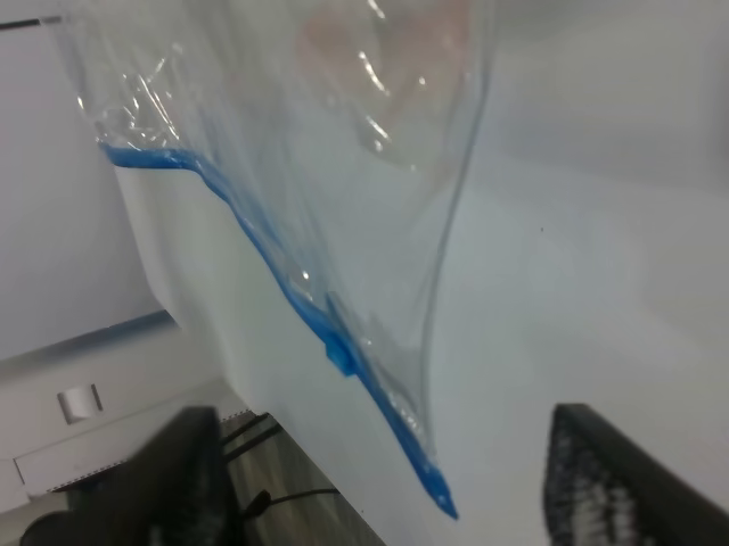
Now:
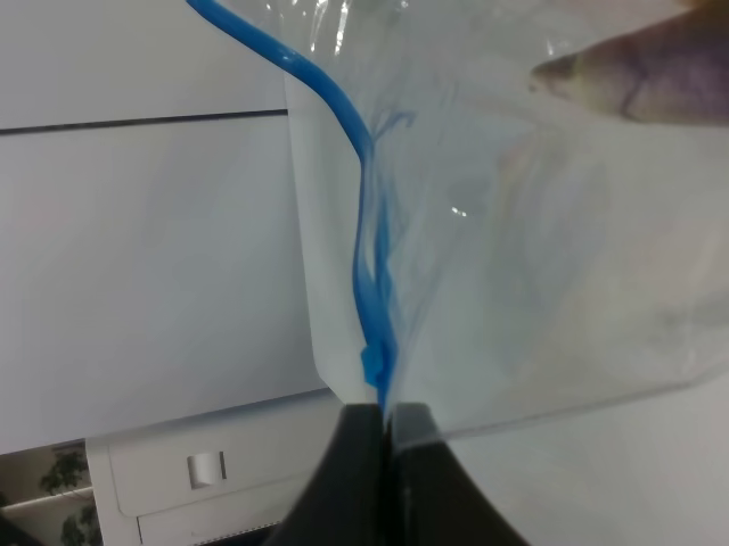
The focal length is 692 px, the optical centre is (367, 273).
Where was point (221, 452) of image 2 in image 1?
[92, 385]
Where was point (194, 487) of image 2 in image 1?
[70, 422]
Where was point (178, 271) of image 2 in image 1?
out of view
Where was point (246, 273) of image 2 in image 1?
[55, 201]
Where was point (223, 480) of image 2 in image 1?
[100, 412]
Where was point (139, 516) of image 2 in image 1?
[16, 458]
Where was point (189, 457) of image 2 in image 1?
[60, 394]
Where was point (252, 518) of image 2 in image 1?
[136, 443]
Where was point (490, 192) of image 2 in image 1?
[211, 95]
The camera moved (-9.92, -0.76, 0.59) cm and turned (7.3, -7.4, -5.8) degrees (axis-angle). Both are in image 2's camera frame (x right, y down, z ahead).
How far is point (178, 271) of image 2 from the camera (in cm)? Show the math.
In image 1: out of view, so can't triangulate
Estimated depth ~ 81.7 cm
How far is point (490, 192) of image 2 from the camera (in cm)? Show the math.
In image 1: (211, 95)
Lens distortion: small
Without the rotation = (211, 95) rotated by (-7.3, 7.4, 5.8) degrees = (319, 179)
Shift in x = 319 - 490 = -171 px
Pixels from centre = 319 - 367 = -48 px
Depth = (focal length * move right - pixels from centre * move ahead) / shift = (692 * (-9.92) - (-48) * 0.59) / (-171) = (-6864.64 - (-28.32)) / (-171) = -6836.32 / (-171) = 40.0 cm
